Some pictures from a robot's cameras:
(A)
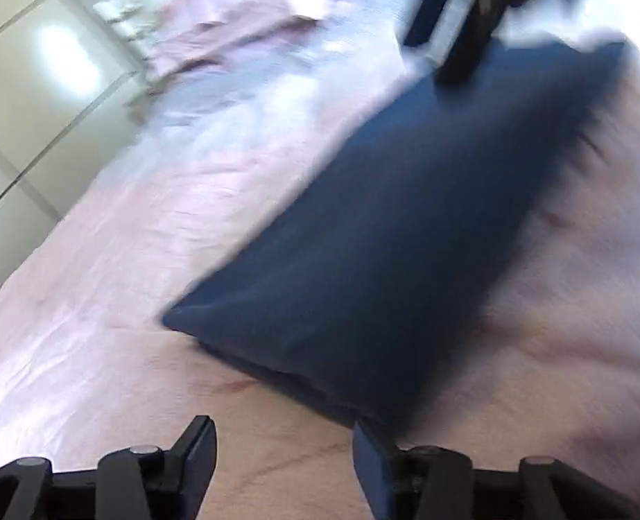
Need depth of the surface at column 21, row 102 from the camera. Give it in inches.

78.5 inches.

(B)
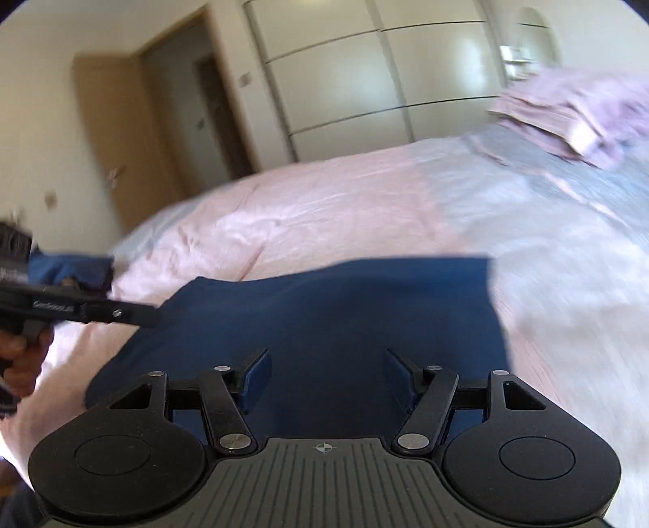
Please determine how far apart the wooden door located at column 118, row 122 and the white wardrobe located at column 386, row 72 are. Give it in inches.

82.7 inches.

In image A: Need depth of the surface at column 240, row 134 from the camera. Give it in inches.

31.5 inches.

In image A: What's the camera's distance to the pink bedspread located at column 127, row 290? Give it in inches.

22.9 inches.

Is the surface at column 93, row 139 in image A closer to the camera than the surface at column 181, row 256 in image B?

No.

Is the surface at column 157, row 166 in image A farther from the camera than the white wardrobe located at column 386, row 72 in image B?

No.

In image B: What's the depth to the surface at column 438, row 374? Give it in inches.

3.4 inches.

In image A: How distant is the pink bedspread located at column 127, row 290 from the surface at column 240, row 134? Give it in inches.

13.3 inches.

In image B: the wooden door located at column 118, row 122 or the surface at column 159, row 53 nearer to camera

The wooden door located at column 118, row 122.

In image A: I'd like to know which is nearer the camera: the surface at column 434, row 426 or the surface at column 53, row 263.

The surface at column 434, row 426.

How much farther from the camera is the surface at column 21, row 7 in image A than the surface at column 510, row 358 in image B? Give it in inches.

70.0 inches.

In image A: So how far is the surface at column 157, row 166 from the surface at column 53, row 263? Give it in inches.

12.7 inches.

